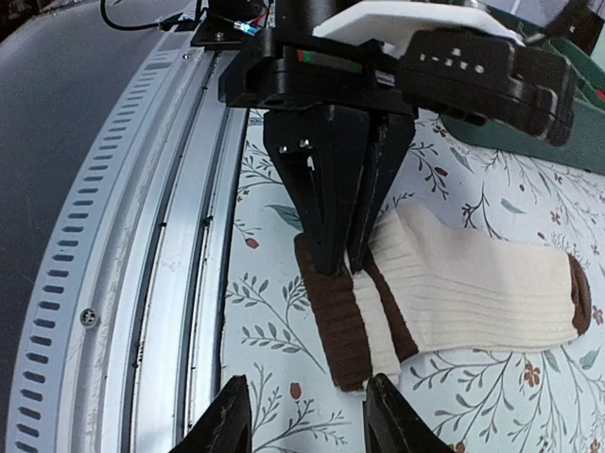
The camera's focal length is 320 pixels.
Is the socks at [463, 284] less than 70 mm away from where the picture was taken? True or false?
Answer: False.
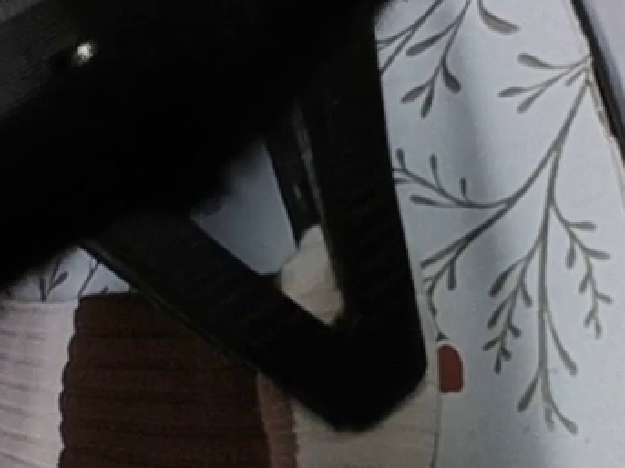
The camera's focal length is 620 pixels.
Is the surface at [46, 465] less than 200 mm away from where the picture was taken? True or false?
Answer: True.
